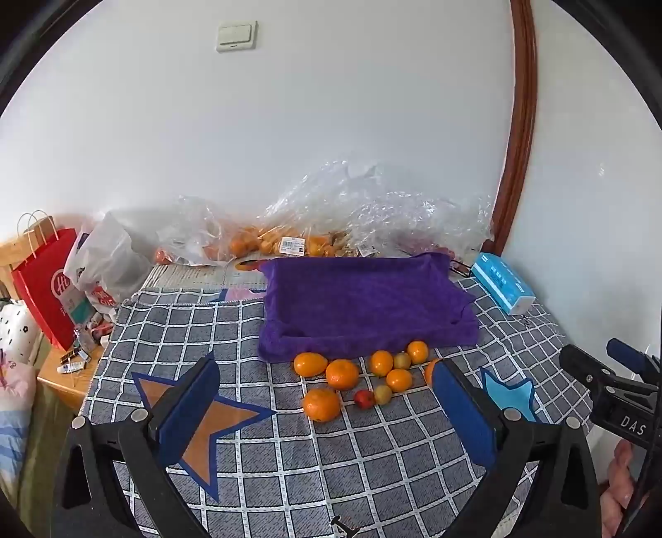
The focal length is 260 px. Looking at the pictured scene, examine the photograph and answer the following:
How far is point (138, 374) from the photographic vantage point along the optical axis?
26.3 centimetres

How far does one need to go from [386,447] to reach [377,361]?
0.378 feet

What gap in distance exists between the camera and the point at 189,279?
0.455 metres

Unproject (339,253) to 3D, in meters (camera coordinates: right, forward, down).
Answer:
(0.027, 0.545, -0.075)

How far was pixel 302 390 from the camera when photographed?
296 millimetres

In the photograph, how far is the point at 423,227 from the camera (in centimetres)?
51.2

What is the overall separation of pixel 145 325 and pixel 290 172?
447mm

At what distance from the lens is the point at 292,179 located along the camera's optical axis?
55.9 cm

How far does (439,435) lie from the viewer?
0.244m

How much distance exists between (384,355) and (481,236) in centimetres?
51.0

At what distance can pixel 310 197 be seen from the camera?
524mm

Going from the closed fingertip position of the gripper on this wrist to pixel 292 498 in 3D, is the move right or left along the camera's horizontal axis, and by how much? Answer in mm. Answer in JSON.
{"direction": "left", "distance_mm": 33}

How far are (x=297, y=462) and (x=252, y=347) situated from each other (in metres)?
0.168

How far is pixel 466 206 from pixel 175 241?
694mm

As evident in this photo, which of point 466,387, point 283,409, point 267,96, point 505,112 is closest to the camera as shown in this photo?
point 466,387

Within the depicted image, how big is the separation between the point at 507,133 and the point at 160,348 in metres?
1.011

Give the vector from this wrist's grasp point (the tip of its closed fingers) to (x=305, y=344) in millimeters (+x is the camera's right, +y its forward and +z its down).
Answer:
(-27, 189, 37)

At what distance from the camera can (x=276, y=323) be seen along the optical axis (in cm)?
32.6

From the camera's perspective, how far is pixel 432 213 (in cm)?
42.3

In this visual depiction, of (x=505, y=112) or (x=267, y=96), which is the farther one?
(x=505, y=112)

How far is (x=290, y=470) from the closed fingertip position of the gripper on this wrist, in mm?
172

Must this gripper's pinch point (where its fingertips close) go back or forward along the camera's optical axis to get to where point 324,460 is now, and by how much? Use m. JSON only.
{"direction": "forward", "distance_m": 0.089}

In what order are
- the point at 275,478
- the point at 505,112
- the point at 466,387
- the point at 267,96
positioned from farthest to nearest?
the point at 505,112, the point at 267,96, the point at 275,478, the point at 466,387

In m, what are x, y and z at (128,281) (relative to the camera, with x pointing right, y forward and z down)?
(-0.481, 0.483, -0.017)

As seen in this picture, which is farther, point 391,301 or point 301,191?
point 301,191

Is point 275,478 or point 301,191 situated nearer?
point 275,478

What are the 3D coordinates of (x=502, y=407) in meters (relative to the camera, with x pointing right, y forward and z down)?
(0.254, 0.272, 0.171)
